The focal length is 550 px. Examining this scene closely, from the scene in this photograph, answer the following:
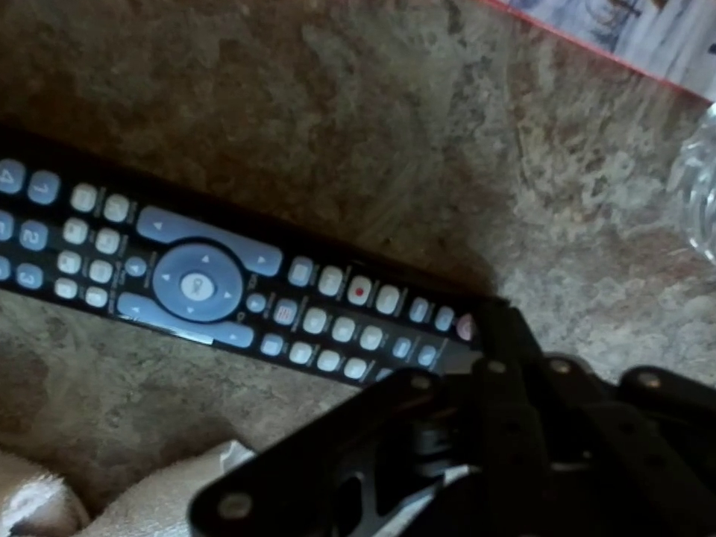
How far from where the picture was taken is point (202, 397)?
0.720 feet

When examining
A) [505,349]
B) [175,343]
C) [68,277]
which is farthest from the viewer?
[175,343]

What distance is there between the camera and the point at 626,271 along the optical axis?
0.661 feet

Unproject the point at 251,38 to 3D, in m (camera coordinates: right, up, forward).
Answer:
(-0.030, 0.066, 0.160)

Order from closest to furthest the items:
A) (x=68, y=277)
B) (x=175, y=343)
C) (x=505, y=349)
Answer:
1. (x=505, y=349)
2. (x=68, y=277)
3. (x=175, y=343)

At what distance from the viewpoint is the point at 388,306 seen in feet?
0.554

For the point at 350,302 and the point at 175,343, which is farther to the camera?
the point at 175,343

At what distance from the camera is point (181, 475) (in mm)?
215

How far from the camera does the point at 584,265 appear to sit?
7.86 inches

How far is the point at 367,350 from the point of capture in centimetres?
17.4

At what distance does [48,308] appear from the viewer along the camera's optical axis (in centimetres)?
20.0

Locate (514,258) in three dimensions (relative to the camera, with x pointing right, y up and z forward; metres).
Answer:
(0.058, 0.004, 0.197)

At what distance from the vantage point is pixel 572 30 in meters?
0.160

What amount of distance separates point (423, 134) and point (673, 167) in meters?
0.085

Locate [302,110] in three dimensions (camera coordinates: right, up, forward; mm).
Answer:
(-17, 49, 171)

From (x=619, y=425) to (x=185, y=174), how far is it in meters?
0.144

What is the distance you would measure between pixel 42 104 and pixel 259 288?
8.3 cm

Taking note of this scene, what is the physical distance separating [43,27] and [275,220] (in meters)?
0.081

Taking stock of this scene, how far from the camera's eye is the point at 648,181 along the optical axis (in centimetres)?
18.5

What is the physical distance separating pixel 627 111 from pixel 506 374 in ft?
0.349

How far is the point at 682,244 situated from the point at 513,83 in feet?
0.305
